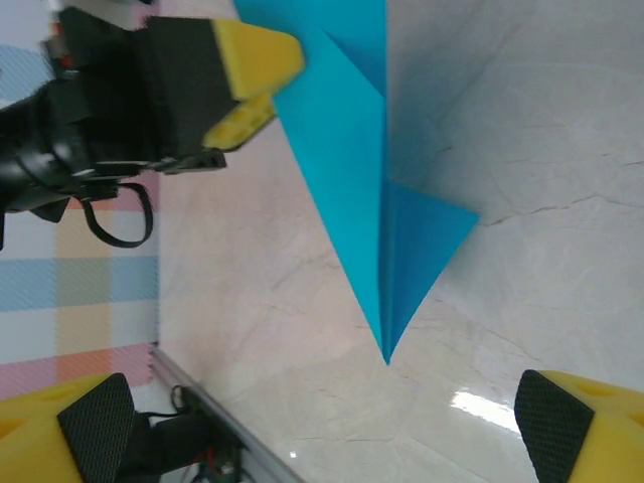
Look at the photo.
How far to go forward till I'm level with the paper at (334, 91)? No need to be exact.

0.12 metres ahead.

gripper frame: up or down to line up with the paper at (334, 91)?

Shift up.

